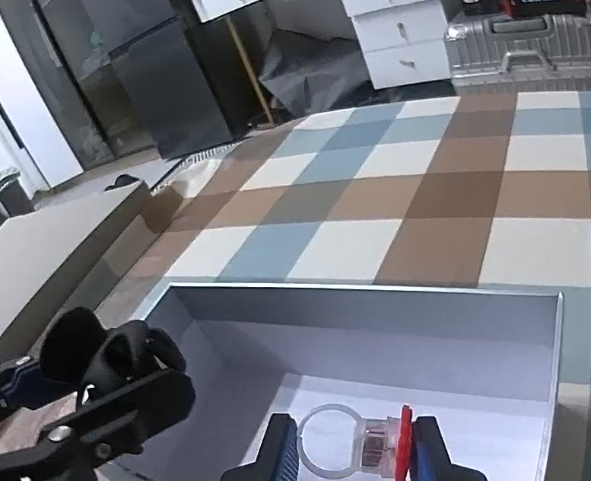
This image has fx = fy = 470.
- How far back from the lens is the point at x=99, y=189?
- 2.479 m.
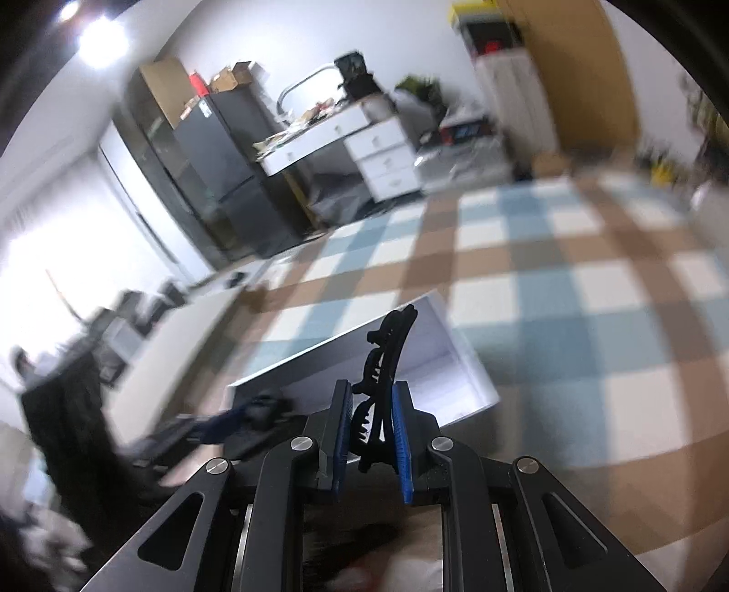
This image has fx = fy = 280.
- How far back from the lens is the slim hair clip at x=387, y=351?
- 0.129 m.
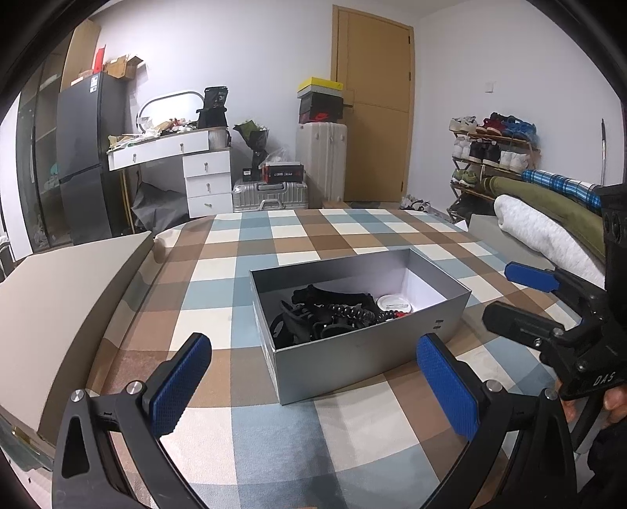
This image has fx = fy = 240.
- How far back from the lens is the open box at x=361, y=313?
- 0.204 m.
